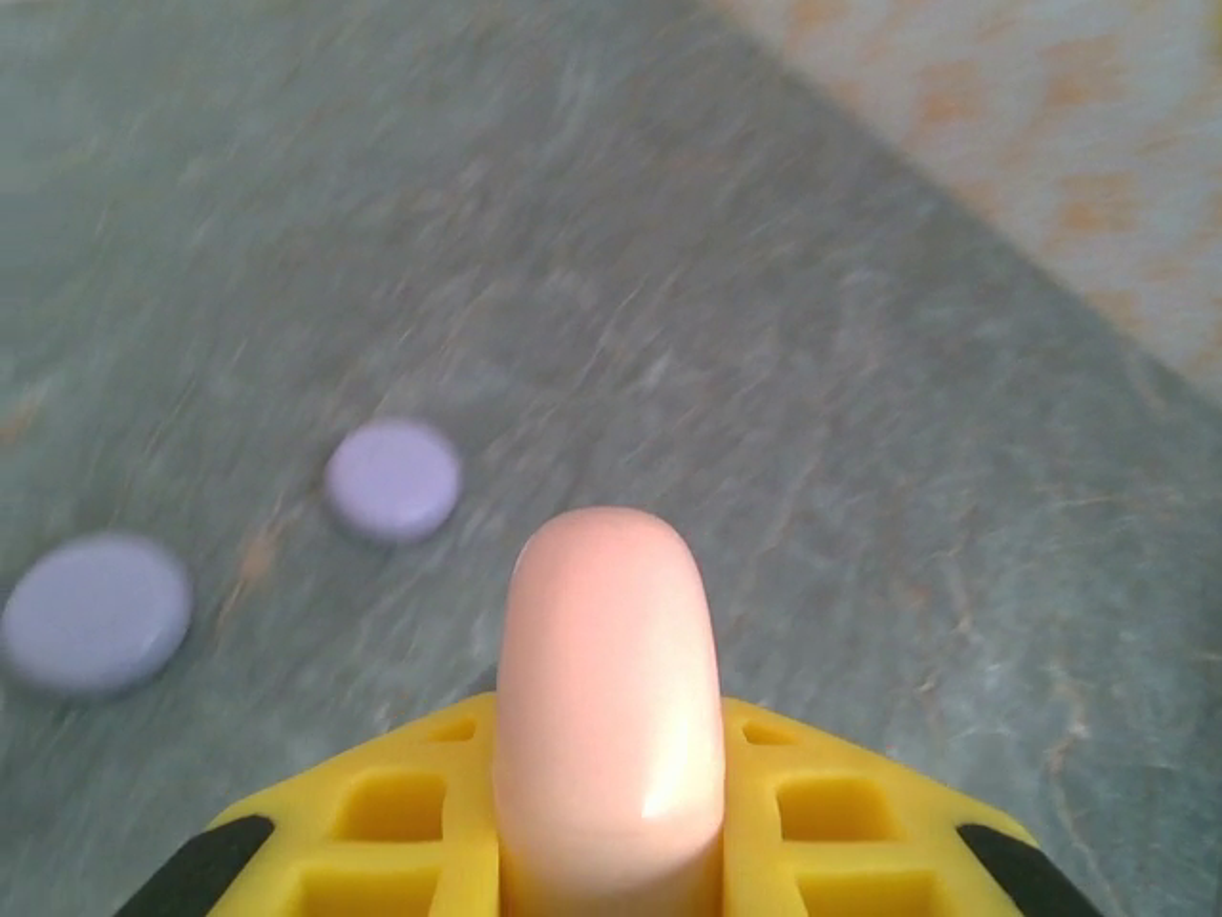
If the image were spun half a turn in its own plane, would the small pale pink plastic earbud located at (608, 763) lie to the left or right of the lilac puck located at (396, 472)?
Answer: left
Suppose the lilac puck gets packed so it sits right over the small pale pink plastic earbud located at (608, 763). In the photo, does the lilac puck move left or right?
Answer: right
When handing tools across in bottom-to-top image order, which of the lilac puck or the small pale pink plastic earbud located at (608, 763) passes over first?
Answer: the small pale pink plastic earbud
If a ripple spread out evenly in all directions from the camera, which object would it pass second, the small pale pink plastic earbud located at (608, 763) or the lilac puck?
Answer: the lilac puck
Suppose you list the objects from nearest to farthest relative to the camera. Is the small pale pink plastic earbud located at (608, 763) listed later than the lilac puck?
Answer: no
